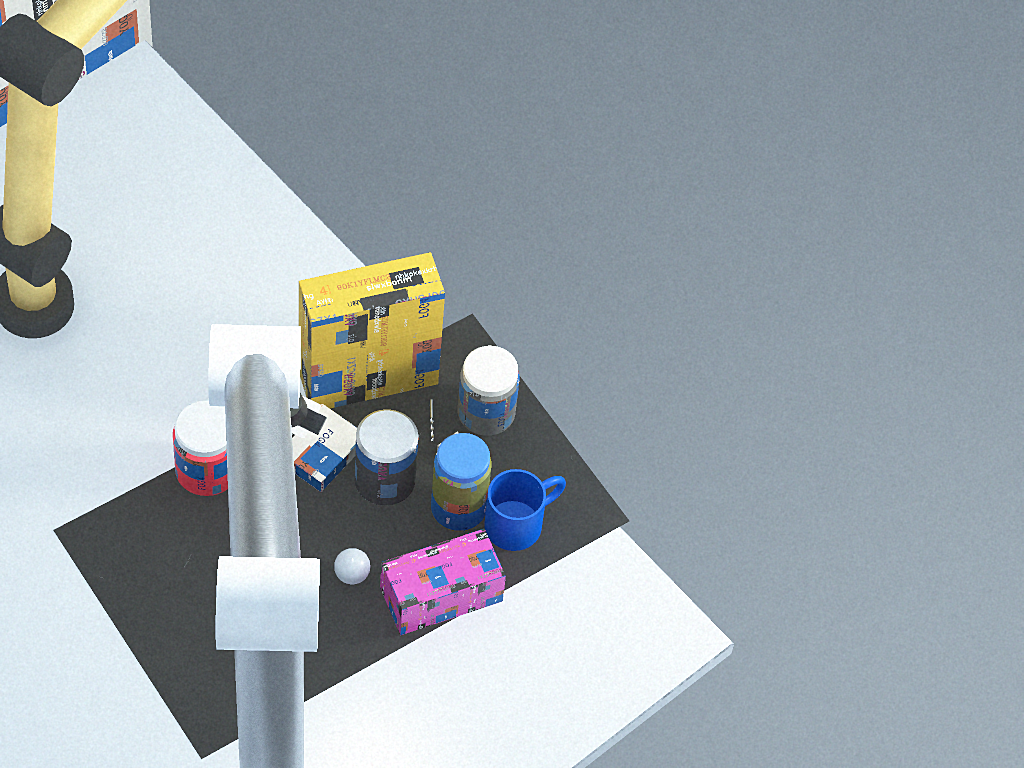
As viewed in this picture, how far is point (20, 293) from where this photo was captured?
357.3 centimetres

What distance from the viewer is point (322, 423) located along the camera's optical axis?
129.11 inches

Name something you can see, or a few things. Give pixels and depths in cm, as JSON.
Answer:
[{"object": "can", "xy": [386, 457], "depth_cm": 343.5}, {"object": "mug", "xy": [518, 508], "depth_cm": 353.2}]

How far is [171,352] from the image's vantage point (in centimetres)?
362.4

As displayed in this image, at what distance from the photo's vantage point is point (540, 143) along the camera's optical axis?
4.592 metres

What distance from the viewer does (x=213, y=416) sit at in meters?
3.455

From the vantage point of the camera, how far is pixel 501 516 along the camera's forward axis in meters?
3.444

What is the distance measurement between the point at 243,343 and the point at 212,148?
0.774 meters

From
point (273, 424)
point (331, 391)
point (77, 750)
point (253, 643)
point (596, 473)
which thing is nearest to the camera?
point (253, 643)

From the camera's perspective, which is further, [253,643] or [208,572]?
[208,572]

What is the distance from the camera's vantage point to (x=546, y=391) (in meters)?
4.351

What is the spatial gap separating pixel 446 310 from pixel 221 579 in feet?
5.689

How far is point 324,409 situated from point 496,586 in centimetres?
32.6

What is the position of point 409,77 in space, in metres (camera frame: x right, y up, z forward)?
(-0.163, 0.488, 4.645)

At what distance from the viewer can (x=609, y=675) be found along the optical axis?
3.426m

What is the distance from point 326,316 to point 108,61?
0.641 meters

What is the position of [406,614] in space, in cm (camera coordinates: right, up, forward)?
(-12.3, -26.8, 339.4)
